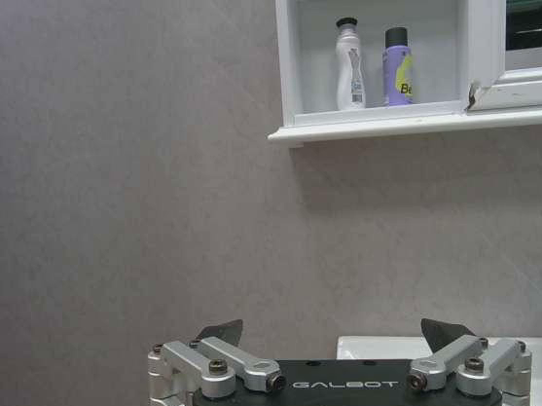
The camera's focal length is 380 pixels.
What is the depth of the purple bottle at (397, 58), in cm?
57.7
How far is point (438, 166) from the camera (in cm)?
65.5
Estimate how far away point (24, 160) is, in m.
0.808
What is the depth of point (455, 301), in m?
0.688
